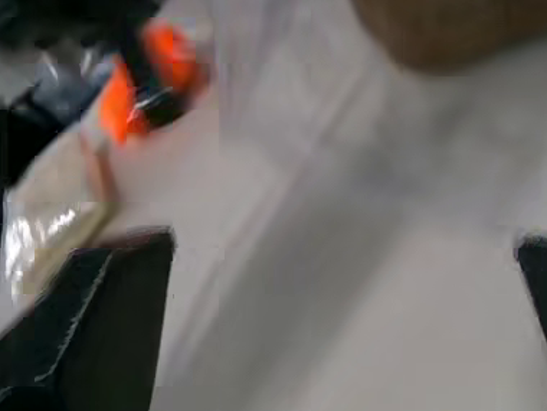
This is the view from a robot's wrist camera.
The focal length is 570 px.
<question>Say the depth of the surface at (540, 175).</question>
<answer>About 19.5cm.</answer>
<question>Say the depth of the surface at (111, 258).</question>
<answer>About 7.6cm.</answer>
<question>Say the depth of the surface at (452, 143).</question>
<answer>About 23.0cm.</answer>
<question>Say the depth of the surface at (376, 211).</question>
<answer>About 23.8cm.</answer>
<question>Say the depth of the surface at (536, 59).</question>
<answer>About 22.3cm.</answer>
